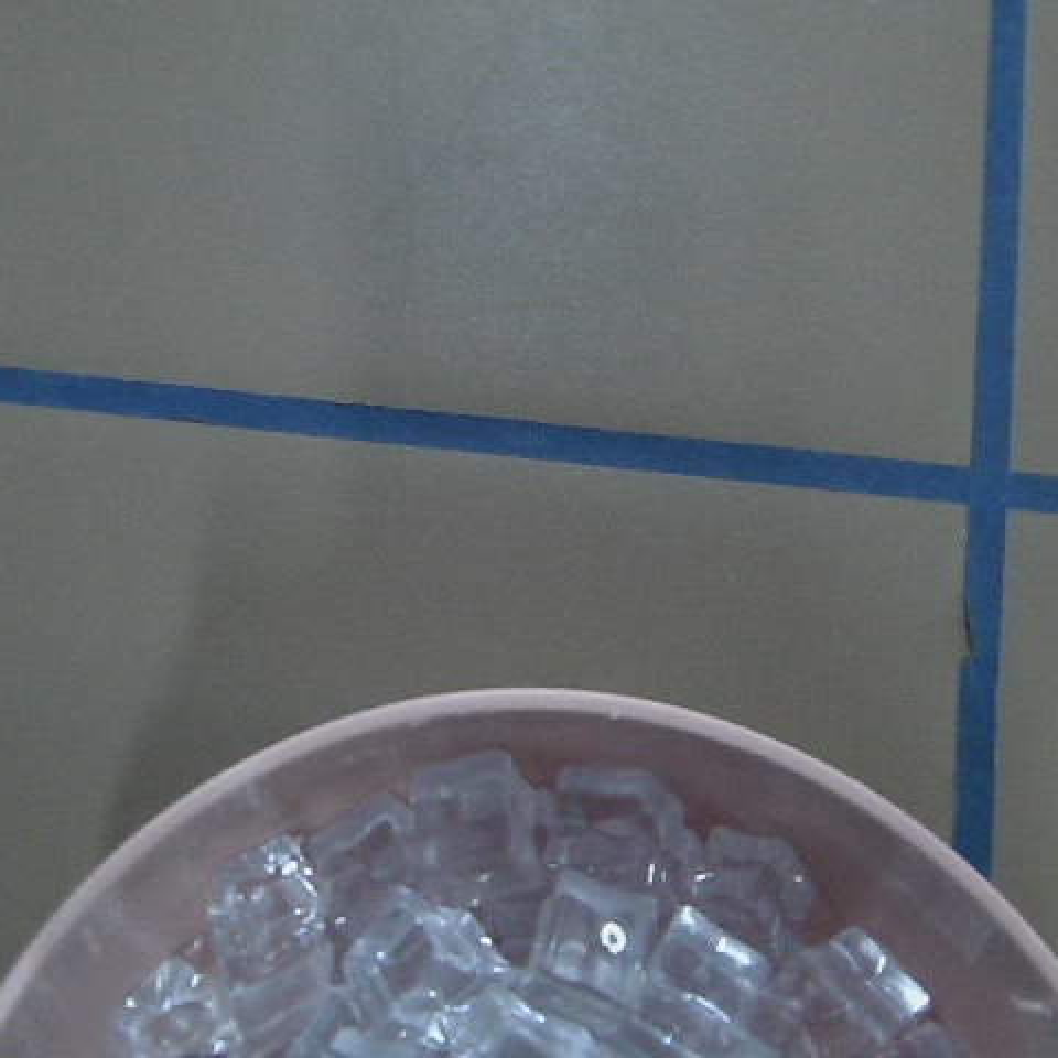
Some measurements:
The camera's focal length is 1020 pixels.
Input: How wide is the ice cube near (x=596, y=926), so I know how far to open the claw in centimetres? Tell me briefly.
Output: Looks like 2.2 centimetres.
